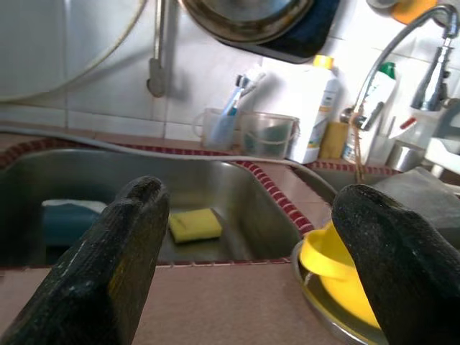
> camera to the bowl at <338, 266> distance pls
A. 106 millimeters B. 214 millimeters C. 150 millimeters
B
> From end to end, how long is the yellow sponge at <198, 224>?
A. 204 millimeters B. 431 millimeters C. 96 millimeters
C
